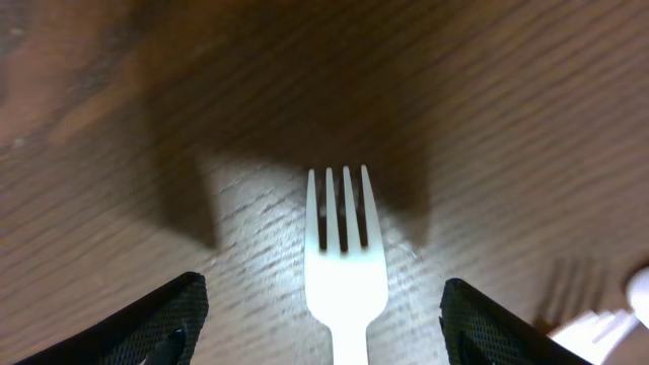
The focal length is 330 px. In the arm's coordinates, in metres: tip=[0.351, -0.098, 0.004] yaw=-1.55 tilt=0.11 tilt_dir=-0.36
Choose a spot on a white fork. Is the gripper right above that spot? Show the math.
White fork: at (346, 275)
Spot straight below the gripper: (320, 289)
Offset right in the picture ≈ 0.008 m
Offset up in the picture ≈ 0.005 m
Picture right, in the arm's axes = (cos(yaw), sin(yaw)) = (cos(-1.55), sin(-1.55)) = (0.021, -1.000)
Picture up, in the arm's axes = (-sin(yaw), cos(yaw)) = (1.000, 0.021)
Move = offset right × picture right + offset up × picture up = 0.008 × (0.021, -1.000) + 0.005 × (1.000, 0.021) = (0.005, -0.008) m
Target = tip + move = (0.351, -0.098) + (0.005, -0.008) = (0.356, -0.106) m
Length of the move = √(0.005² + (-0.008)²) = 0.009 m
Lined up (within 0.02 m)? 0.009 < 0.02, so yes
